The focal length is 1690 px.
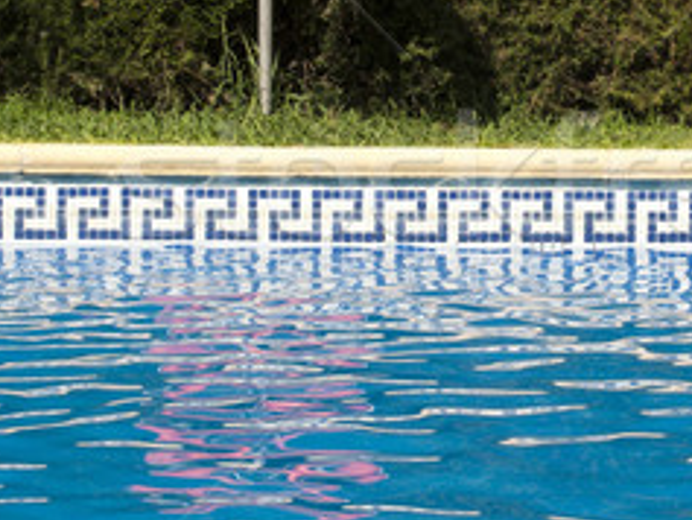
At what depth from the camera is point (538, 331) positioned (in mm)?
4489

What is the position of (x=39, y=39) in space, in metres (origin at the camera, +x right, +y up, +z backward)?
(-1.53, 1.11, -8.64)

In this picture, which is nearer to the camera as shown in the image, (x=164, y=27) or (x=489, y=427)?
(x=489, y=427)

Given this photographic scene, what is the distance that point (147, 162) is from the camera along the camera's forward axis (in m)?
6.38

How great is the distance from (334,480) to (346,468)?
83mm

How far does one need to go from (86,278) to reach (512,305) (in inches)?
56.7

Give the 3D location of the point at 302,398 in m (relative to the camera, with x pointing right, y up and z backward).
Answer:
(-0.09, -0.29, -3.64)

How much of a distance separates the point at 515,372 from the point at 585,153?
8.47 ft

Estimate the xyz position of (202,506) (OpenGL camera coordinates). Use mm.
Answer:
(-232, -404, -2841)

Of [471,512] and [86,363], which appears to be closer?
[471,512]

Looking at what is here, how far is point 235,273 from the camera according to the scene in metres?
5.68

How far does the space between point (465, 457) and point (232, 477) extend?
17.2 inches

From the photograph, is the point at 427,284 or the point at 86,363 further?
the point at 427,284

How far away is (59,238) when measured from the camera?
21.3 feet

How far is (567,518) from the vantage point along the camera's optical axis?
108 inches

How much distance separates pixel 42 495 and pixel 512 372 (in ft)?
4.45

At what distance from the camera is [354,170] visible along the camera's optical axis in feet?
20.9

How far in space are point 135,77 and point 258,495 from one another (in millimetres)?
6016

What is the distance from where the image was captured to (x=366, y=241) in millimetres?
6485

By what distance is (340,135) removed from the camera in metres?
7.44

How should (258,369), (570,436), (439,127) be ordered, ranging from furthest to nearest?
(439,127)
(258,369)
(570,436)

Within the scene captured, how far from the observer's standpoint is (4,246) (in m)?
6.42

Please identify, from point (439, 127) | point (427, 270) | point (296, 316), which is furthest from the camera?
point (439, 127)
